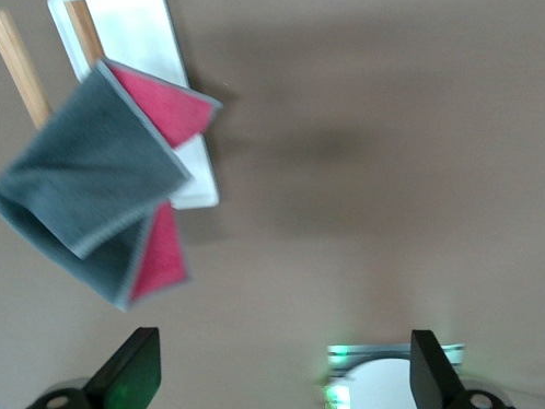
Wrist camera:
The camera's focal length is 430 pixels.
Is the cloth at x=92, y=184 to your left, gripper-wise?
A: Yes
B: No
=> A: Yes
What's the forward offset of the cloth at x=92, y=184 from the fingertips along the tool axis?
A: 26.6 centimetres
B: 5.3 centimetres
C: 9.0 centimetres
D: 15.5 centimetres
=> D: 15.5 centimetres
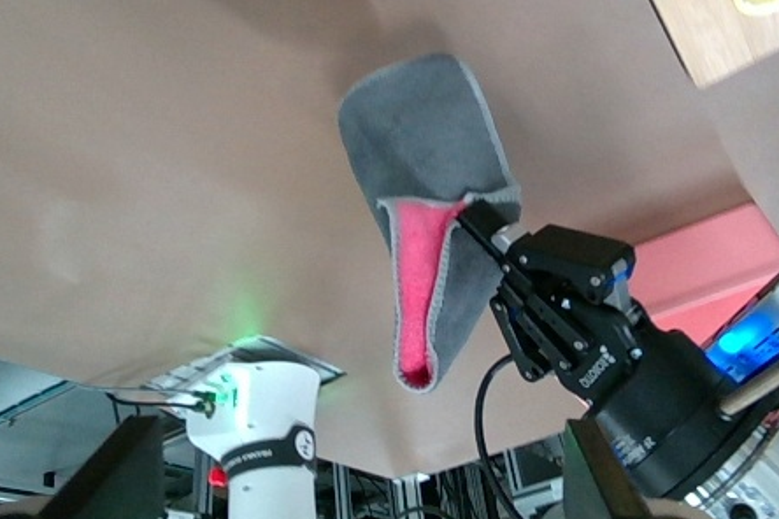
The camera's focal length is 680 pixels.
Is the cloth at x=430, y=184 to your left, gripper-wise?
A: No
B: Yes
=> A: No
What's the forward offset of the cloth at x=430, y=184 from the fingertips along the tool axis?
A: 32.6 centimetres
B: 22.6 centimetres
=> A: 32.6 centimetres
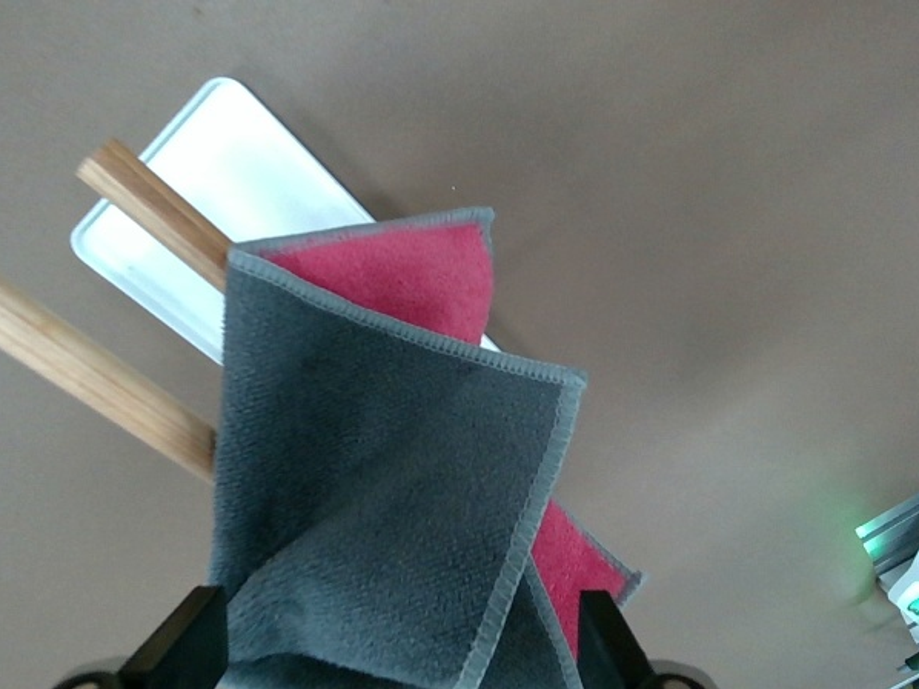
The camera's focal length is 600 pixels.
Is the tray at x=252, y=168 to your left, gripper-wise?
A: Yes
B: No
=> A: Yes
What's the forward offset of the tray at x=252, y=168 from the fingertips along the tool axis?
A: 11.0 centimetres
B: 35.9 centimetres
C: 6.1 centimetres
D: 19.9 centimetres
=> A: 11.0 centimetres
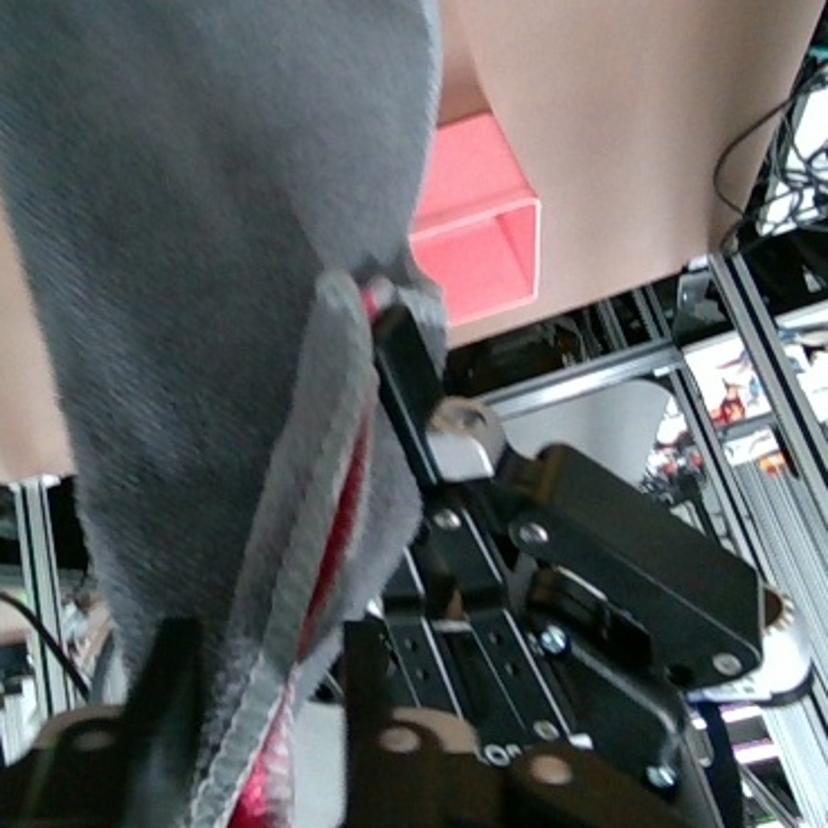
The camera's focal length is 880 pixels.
Is the cloth at x=205, y=244 to your left, gripper-wise?
A: Yes
B: No
=> A: Yes
What's the forward offset of the cloth at x=205, y=244 from the fingertips along the tool axis?
A: 11.5 centimetres
B: 24.0 centimetres
C: 2.6 centimetres
D: 5.5 centimetres
=> C: 2.6 centimetres
